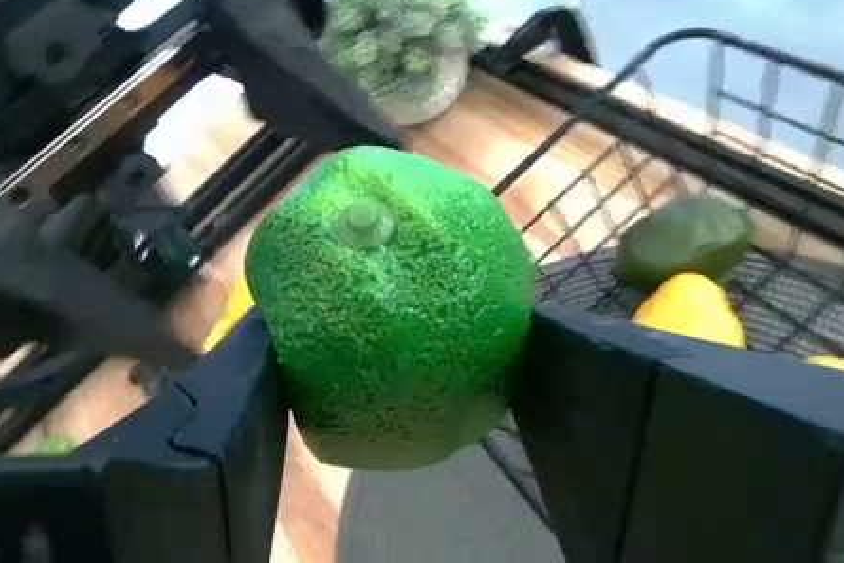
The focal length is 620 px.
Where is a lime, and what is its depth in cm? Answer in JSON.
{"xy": [391, 290], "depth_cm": 8.2}
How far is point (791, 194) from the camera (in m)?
0.36
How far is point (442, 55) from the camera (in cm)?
47.7
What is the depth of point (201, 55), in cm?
18.5
